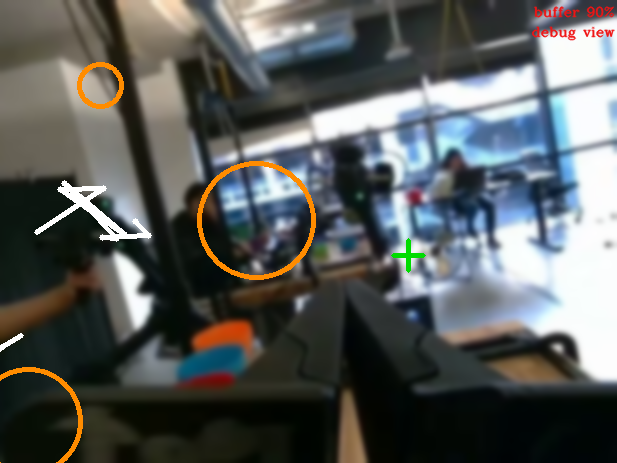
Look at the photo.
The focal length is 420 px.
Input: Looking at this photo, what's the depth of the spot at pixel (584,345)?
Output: 2.45 m.
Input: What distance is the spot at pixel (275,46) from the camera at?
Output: 4.28 m.
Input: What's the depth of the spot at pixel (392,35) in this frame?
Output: 4.67 m.
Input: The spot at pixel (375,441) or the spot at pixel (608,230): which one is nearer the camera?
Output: The spot at pixel (375,441).
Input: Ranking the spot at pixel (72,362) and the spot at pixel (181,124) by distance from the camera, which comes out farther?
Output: The spot at pixel (181,124).
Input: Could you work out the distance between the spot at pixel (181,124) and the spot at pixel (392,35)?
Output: 2.55 m.
